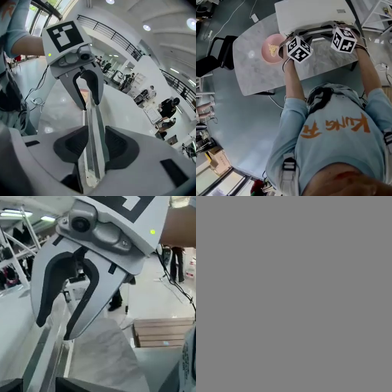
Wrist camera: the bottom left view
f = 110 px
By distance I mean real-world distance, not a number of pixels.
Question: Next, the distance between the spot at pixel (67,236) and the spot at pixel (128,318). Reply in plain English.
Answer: Straight line: 2040 mm.

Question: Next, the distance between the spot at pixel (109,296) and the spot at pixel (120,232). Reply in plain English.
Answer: Straight line: 65 mm.

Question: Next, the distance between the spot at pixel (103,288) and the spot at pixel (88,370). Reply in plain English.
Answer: Straight line: 305 mm.

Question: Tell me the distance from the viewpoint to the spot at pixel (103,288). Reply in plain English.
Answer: About 124 mm from the camera.

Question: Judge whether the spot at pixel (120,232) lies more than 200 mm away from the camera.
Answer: nope

